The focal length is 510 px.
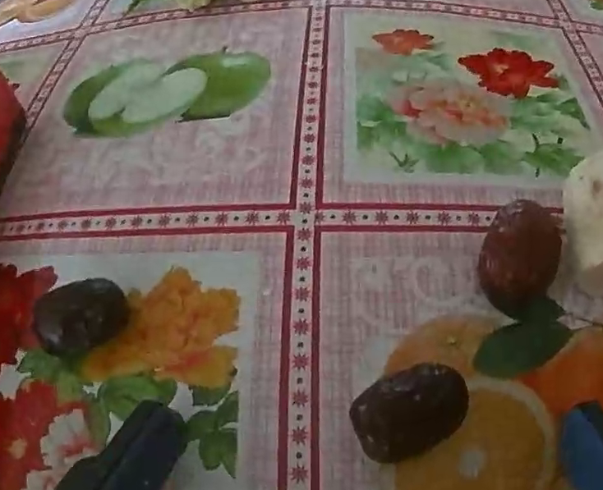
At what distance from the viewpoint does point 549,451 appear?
0.10 m

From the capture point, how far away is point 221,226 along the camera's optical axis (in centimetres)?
14.7

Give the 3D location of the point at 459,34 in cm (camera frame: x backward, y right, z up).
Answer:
(-19.6, 6.5, 9.1)

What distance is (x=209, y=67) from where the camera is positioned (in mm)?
190

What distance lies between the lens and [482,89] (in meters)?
0.18

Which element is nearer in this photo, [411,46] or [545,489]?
[545,489]

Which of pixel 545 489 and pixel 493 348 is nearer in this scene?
pixel 545 489

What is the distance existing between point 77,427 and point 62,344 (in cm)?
2.2

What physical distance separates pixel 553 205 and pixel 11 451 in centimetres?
17.6

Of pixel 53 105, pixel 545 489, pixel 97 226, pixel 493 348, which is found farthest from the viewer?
pixel 53 105

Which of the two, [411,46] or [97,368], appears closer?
[97,368]

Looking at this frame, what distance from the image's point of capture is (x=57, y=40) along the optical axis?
22.1 cm

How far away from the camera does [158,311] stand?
0.438 ft

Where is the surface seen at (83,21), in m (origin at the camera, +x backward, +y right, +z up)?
(-0.227, -0.116, 0.115)

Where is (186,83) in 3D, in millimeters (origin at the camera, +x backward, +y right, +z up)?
(-185, -46, 62)

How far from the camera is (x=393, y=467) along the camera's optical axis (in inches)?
4.23

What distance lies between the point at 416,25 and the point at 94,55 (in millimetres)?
144

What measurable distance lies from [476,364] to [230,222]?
80 mm

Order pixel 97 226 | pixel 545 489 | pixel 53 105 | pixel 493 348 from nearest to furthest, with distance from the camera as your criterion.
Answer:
pixel 545 489
pixel 493 348
pixel 97 226
pixel 53 105

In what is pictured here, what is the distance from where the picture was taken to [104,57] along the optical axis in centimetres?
20.3

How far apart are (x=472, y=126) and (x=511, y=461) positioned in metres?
0.11

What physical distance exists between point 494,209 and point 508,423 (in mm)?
65

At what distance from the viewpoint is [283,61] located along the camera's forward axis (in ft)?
0.62
